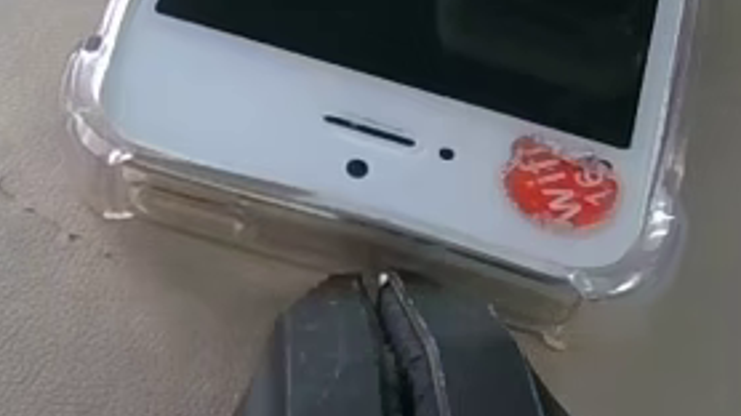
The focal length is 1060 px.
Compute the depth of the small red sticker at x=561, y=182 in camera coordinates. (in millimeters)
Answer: approximately 102 millimeters
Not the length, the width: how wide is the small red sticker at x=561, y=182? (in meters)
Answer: approximately 0.011 meters
